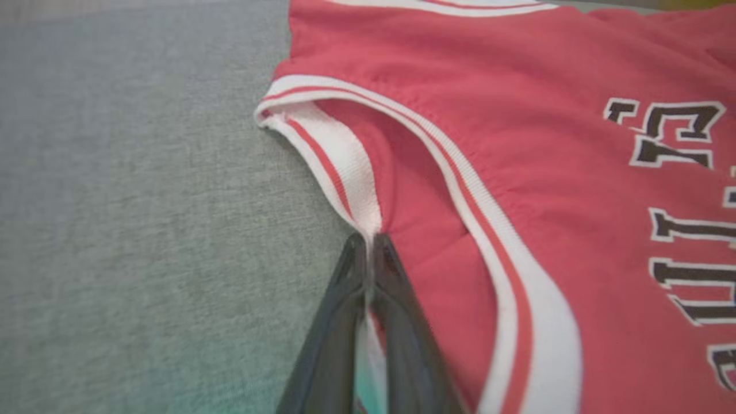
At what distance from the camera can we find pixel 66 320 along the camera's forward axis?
8.3 centimetres

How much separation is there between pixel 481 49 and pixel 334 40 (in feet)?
0.234

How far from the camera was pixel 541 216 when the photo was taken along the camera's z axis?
0.354 feet

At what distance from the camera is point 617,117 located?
0.425 feet

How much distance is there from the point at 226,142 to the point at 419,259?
3.50 inches

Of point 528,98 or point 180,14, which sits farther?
point 180,14

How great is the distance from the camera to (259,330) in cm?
9.0

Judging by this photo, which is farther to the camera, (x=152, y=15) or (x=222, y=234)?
(x=152, y=15)

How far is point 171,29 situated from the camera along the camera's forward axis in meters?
0.139

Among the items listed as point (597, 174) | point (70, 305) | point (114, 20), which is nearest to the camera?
point (70, 305)

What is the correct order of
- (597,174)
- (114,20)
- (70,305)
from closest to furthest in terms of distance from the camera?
(70,305) < (597,174) < (114,20)

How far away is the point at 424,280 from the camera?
95mm

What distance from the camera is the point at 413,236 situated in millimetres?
104

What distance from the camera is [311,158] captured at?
105 millimetres

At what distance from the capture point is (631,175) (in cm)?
11.6

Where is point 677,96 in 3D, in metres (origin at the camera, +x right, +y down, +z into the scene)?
(0.158, -0.064, 0.135)

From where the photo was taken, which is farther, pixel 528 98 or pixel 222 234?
pixel 528 98

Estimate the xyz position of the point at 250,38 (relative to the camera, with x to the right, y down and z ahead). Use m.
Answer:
(-0.061, -0.093, 0.141)

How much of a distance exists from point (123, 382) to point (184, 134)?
3.52 inches

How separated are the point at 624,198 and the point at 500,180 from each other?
0.051 m

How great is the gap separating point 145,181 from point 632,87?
0.740 feet

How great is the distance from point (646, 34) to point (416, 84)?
0.143 meters

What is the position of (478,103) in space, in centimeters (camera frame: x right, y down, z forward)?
(4.8, -5.1, 12.2)
